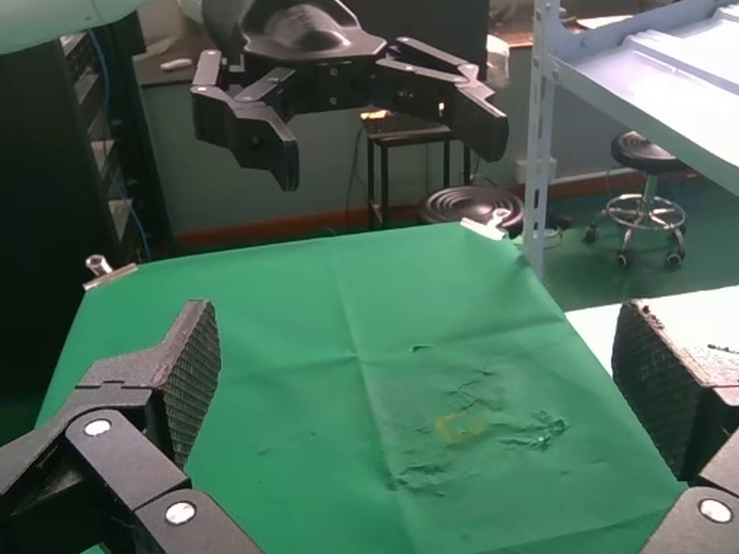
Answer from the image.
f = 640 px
### Find the depth of the point at (246,396). Measure in millimeters. Number only.
682

### Could you estimate how much farther the point at (424,157) is from the camera than the point at (448,300)? Measure in millimeters. Number only.
1809

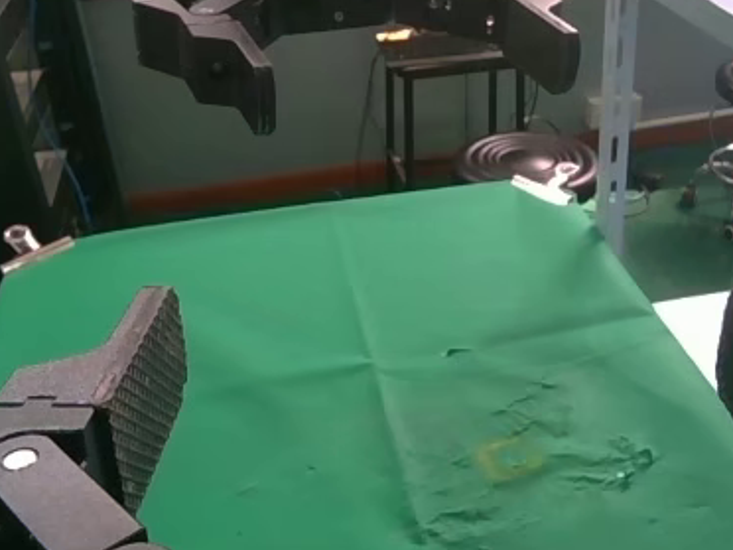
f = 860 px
### Find the depth of the point at (568,537). Measure in millimeters. Number only.
564

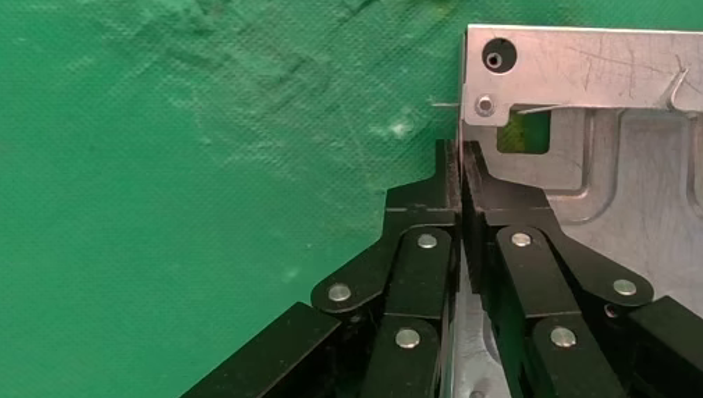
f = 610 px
### Find the depth of the point at (262,93). Measure in millimeters. Number only.
173

